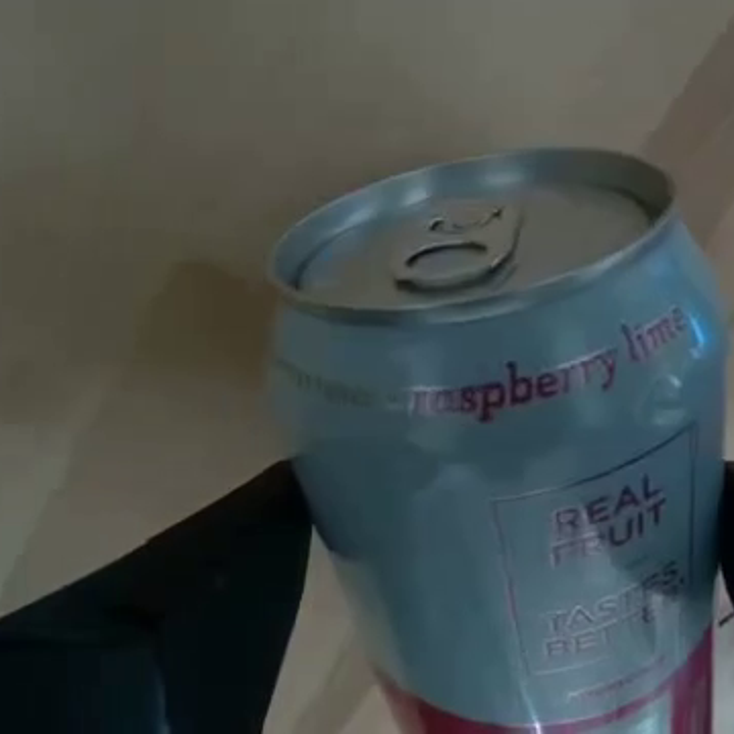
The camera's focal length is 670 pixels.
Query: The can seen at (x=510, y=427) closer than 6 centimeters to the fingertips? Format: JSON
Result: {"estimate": true}
